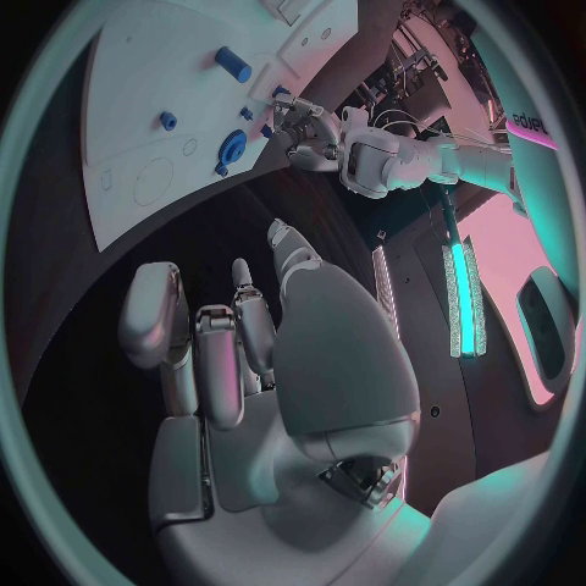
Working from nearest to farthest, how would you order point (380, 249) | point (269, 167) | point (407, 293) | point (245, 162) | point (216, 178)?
point (216, 178), point (245, 162), point (269, 167), point (407, 293), point (380, 249)

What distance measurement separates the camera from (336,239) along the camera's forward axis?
165.4 centimetres

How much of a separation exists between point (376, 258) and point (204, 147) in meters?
3.119

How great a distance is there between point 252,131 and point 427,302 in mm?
2058

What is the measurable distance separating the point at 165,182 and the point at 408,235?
311.0 cm

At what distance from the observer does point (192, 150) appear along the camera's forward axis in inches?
7.14

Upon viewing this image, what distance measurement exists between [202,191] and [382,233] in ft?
10.516

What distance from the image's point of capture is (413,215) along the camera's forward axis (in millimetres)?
2320

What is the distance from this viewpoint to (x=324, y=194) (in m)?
1.988

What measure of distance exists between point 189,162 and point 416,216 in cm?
337.0

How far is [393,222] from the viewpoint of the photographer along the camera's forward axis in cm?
255.7

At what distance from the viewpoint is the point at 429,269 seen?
1635 millimetres

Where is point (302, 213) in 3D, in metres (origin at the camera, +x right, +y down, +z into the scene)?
(0.111, -0.499, 1.228)

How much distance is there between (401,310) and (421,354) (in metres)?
0.576

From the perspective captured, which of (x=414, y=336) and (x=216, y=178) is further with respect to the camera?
(x=414, y=336)

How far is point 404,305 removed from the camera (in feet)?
5.680

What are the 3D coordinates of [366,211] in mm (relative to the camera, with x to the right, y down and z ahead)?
(1449, -1196, 2699)

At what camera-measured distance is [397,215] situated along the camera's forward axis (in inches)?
97.26

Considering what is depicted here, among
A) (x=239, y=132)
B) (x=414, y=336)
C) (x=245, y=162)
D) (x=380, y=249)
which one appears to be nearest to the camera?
(x=239, y=132)

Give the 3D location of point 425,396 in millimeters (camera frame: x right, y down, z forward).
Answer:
(1199, 720, 1037)

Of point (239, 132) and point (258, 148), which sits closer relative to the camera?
point (239, 132)

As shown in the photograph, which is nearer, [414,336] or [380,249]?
[414,336]

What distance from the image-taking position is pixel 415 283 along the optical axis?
173.3cm
